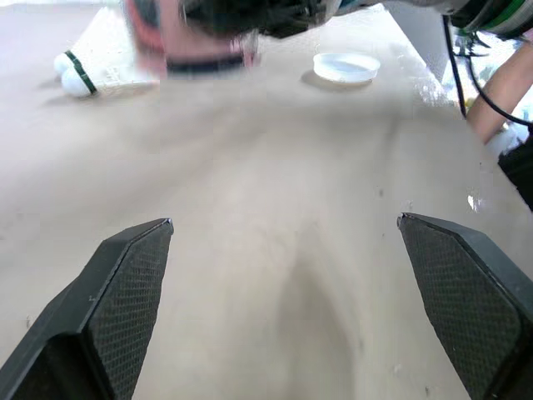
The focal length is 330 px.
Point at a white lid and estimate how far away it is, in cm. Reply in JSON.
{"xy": [337, 67], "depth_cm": 33.5}
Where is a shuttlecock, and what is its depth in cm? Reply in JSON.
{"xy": [102, 67], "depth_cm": 28.2}
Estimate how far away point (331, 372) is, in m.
0.109
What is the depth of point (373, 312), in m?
0.125
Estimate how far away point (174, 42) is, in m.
0.176
